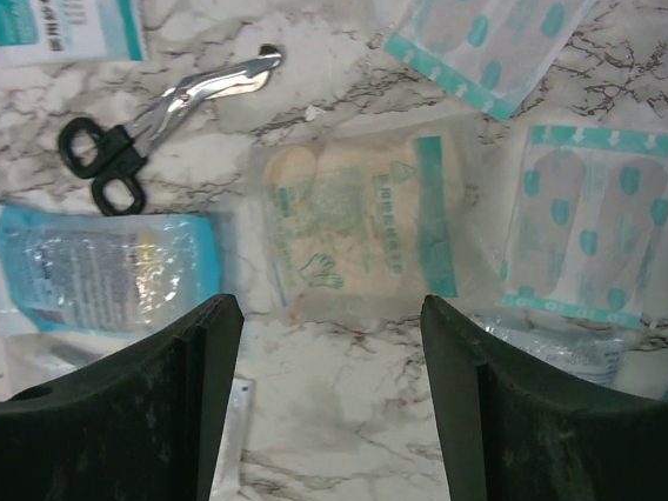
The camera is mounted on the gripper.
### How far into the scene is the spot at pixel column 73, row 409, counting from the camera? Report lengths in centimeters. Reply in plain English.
6.2 centimeters from the camera.

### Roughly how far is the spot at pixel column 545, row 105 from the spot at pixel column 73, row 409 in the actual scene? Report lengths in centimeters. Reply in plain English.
Looks like 19.9 centimeters.

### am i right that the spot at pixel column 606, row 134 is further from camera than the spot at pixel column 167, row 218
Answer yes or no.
no

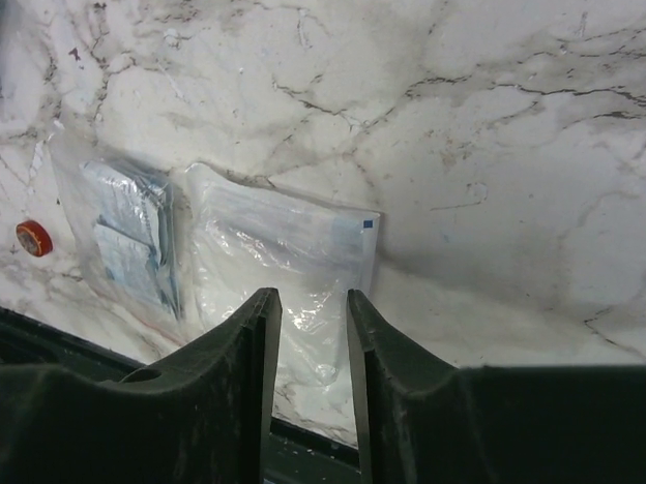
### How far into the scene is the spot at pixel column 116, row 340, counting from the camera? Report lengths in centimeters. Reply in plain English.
30.5 centimeters from the camera.

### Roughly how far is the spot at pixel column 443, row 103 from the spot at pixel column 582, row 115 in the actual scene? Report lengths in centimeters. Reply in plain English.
Looks like 3.8 centimeters.

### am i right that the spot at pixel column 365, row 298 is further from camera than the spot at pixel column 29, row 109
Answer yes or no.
no

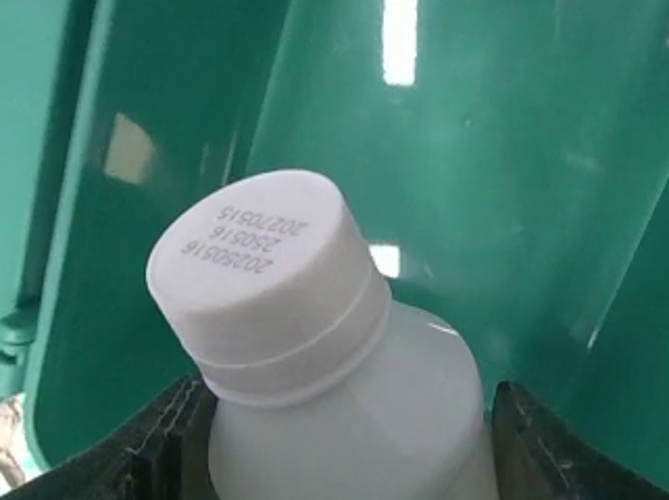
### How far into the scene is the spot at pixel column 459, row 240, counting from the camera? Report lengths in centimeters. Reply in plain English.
29.6 centimeters from the camera.

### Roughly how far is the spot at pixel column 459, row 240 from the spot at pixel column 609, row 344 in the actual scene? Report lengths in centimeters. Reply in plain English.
Looks like 6.5 centimeters.

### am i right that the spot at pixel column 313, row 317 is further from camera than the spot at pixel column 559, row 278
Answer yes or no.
no

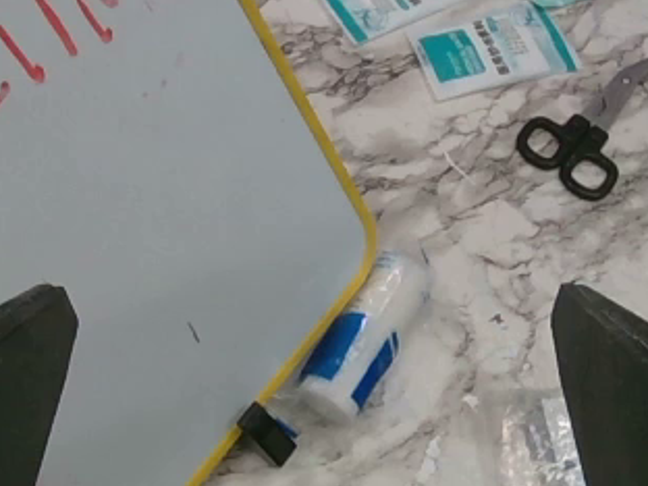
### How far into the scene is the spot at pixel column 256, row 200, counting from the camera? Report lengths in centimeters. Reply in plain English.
34.5 centimeters from the camera.

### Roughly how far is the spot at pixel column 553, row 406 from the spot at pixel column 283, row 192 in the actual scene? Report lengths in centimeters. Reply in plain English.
Looks like 17.6 centimeters.

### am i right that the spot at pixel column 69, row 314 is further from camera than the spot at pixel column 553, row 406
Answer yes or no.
no

